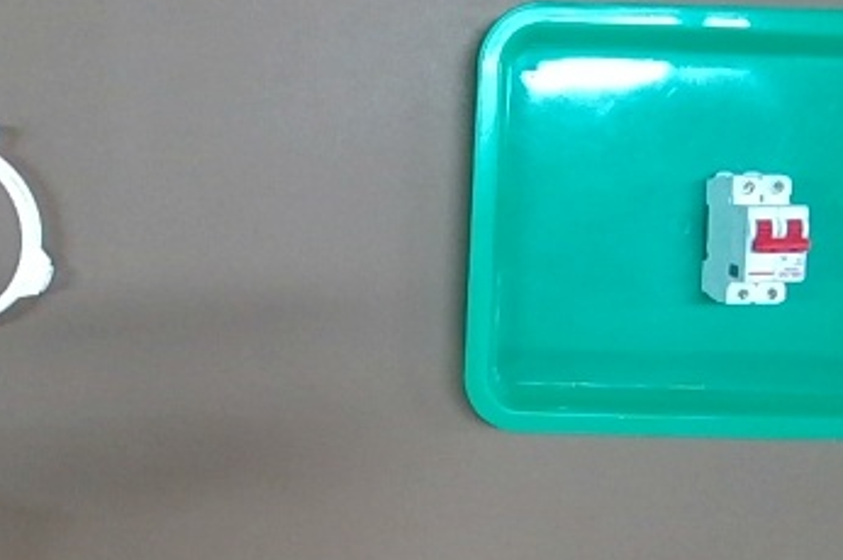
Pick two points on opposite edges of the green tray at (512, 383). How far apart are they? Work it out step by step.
Real span ≈ 26.4 cm
Edges: (739, 436), (753, 8)
Apparent span = √((753 - 739)² + (436 - 8)²) = 428 px
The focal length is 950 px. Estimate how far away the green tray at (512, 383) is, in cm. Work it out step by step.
Distance = focal length × real span / apparent span = 950 × 26.4 / 428 = 58.6 cm
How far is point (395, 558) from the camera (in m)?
0.642
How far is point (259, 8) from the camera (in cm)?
58.0
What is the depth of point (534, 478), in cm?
63.1
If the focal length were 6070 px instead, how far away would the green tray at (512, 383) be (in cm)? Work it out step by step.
Distance = focal length × real span / apparent span = 6070 × 26.4 / 428 = 374.4 cm
